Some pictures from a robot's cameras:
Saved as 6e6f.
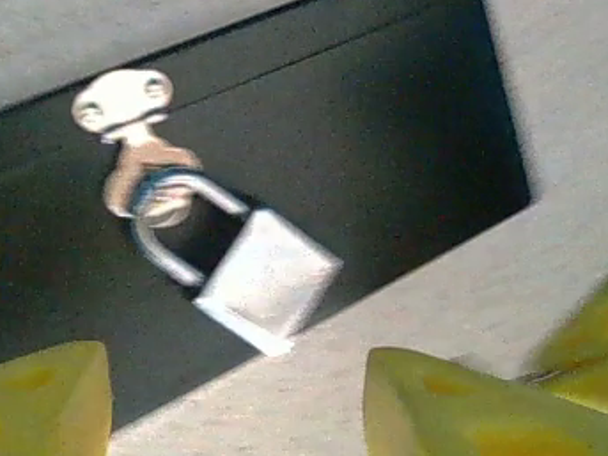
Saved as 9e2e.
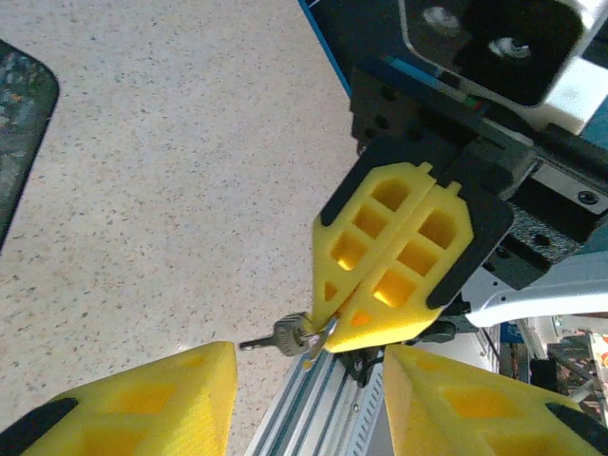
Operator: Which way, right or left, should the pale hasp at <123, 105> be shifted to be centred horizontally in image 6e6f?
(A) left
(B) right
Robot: B
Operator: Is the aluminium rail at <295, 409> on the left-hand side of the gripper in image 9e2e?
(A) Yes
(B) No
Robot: A
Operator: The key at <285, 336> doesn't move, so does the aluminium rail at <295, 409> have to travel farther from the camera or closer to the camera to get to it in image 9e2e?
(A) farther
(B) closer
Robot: B
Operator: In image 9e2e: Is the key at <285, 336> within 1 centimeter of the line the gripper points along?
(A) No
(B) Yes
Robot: A
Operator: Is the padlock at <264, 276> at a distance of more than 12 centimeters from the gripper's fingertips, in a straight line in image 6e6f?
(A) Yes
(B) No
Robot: B
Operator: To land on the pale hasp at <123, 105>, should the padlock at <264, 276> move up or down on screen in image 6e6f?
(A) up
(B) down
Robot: A
